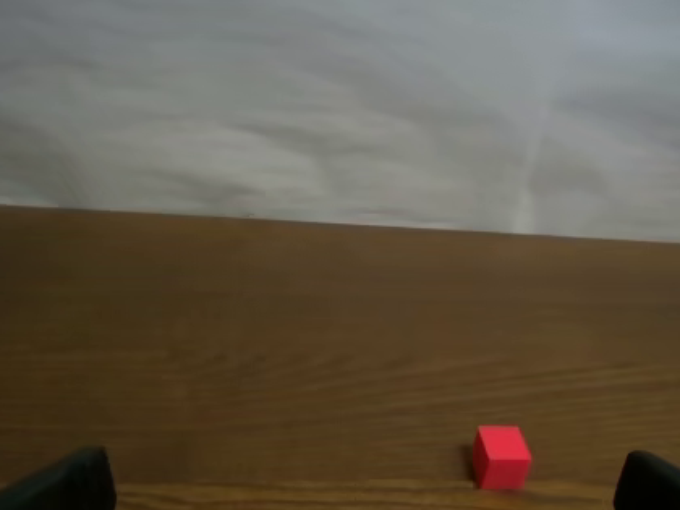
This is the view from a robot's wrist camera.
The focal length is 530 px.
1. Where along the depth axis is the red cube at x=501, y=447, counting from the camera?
12.2in
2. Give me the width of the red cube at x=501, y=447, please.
1.3in
